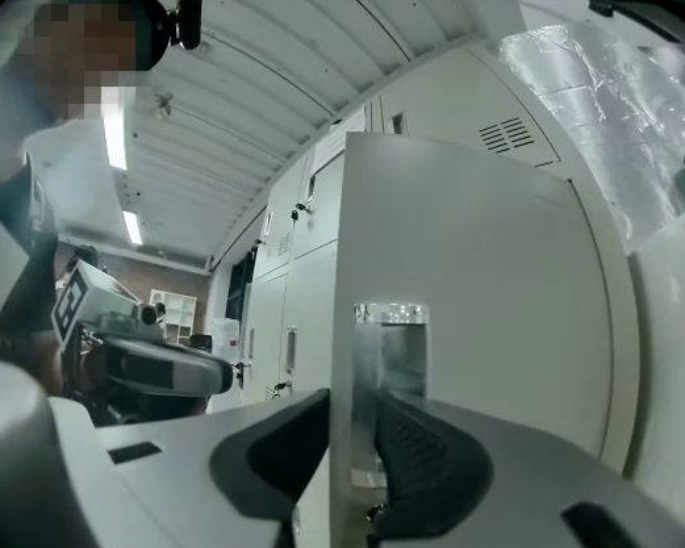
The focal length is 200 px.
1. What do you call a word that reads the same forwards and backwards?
A palindrome
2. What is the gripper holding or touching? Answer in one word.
Door
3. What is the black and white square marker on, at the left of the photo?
A white box-shaped block
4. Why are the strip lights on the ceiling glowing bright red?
The strip lights on the ceiling are glowing white, not red.
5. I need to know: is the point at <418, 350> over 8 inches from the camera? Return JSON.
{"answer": false}
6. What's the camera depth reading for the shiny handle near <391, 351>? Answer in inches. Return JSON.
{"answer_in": 4.2}
